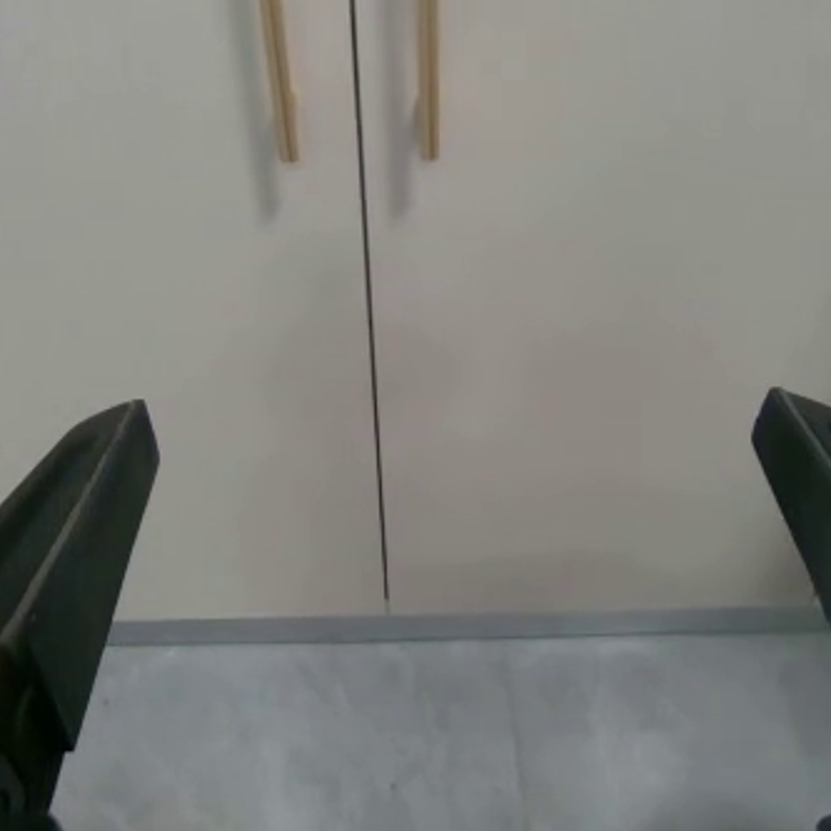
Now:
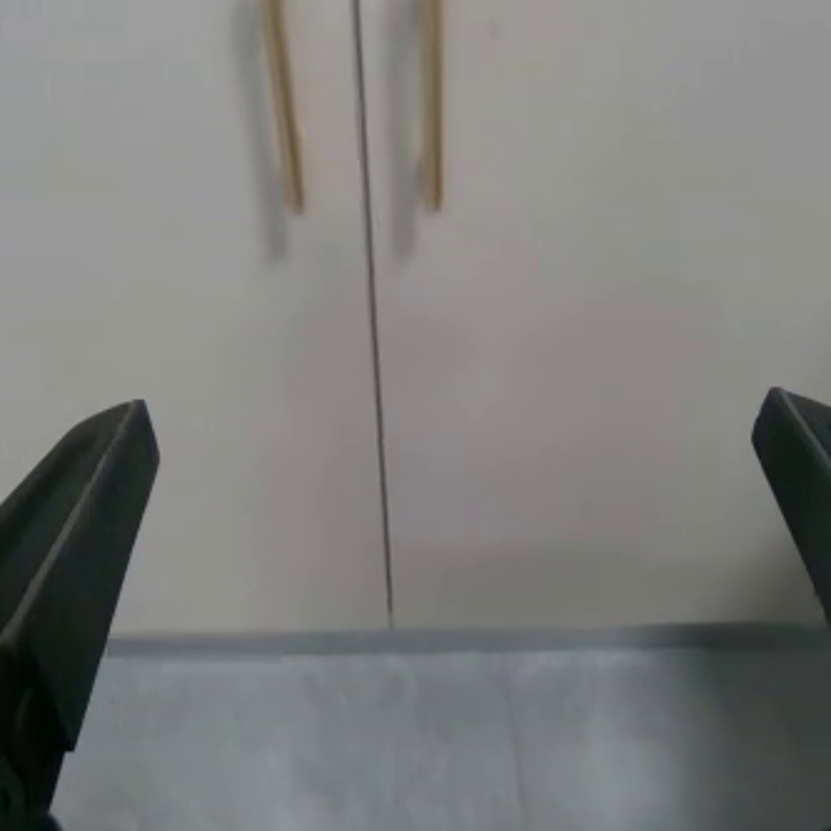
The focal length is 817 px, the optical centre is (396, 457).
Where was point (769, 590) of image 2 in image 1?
[772, 574]
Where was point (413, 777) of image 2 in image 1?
[410, 766]
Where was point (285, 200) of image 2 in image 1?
[278, 155]
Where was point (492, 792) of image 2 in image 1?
[492, 781]
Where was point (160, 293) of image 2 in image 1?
[149, 258]
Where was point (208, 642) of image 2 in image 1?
[201, 632]
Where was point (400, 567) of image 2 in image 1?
[396, 549]
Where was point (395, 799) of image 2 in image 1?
[393, 789]
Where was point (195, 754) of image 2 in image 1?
[188, 745]
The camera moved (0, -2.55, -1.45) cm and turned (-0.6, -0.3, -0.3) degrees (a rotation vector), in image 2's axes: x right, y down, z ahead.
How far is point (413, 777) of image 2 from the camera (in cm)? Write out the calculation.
In image 1: (410, 766)
Lens distortion: small
With the camera's turn undone = (410, 766) rotated by (0.6, 0.3, 0.3) degrees = (413, 756)
Disparity in y = 756 − 777 = -21 px
Pixels from centre = 756 − 457 = 299 px
Depth = (focal length × move down − pixels from centre × move ahead) ÷ disparity = (817 × (-2.55) − 299 × (-1.45)) ÷ (-21) = (-2083.35 − (-433.55)) ÷ (-21) = -1649.8 ÷ (-21) = 78.6 cm
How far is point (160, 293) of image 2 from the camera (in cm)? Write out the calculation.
In image 1: (149, 258)
Lens distortion: small
With the camera's turn undone = (149, 258) rotated by (0.6, 0.3, 0.3) degrees = (154, 248)
Disparity in y = 248 − 293 = -45 px
Pixels from centre = 248 − 457 = -209 px
Depth = (focal length × move down − pixels from centre × move ahead) ÷ disparity = (817 × (-2.55) − (-209) × (-1.45)) ÷ (-45) = (-2083.35 − 303.05) ÷ (-45) = -2386.4 ÷ (-45) = 53.0 cm
